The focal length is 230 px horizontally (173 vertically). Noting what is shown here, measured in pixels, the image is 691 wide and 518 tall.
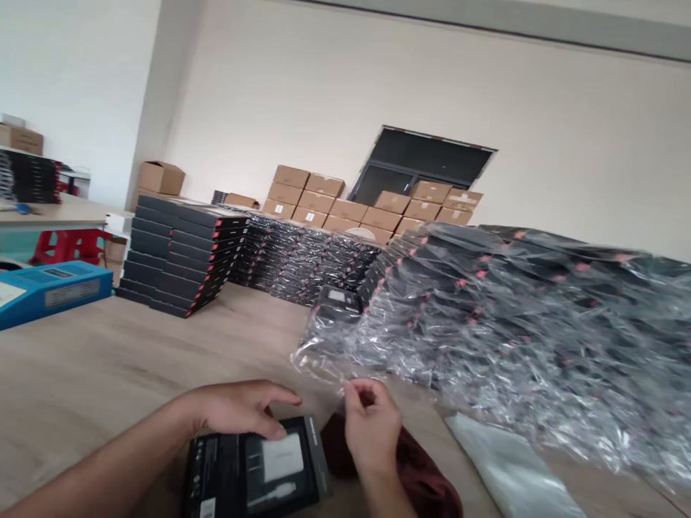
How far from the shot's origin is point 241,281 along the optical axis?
2.561 ft

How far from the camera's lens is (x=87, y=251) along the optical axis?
67.30 inches

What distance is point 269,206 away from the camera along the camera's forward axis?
7.904ft

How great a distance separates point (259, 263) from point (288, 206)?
1.765m

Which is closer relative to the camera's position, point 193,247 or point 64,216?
point 193,247

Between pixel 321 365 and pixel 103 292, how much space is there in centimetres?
57.0

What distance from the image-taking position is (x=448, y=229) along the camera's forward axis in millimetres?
412

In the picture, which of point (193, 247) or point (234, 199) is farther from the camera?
point (234, 199)

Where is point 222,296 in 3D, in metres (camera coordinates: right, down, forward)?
(-0.380, 0.155, 0.665)

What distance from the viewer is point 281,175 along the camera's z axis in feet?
7.444

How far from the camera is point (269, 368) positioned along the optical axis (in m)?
0.454

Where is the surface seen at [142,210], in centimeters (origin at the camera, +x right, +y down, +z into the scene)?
(-42.9, -13.7, 42.1)

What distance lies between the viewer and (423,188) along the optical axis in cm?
226.9

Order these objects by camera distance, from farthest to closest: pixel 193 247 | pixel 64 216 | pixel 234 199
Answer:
pixel 234 199 → pixel 64 216 → pixel 193 247

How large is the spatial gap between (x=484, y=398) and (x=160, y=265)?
0.795m

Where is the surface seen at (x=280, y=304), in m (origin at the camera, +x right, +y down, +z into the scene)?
(-0.219, 0.202, 0.750)

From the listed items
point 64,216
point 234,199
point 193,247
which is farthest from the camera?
point 234,199

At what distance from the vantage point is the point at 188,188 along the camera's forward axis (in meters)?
2.631

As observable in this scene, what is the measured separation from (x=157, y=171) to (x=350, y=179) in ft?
7.056

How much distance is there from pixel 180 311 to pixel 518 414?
0.804 meters

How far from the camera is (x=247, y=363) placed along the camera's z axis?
17.54 inches

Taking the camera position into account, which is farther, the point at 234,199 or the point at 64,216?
the point at 234,199

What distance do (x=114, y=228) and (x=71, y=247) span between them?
0.924 m
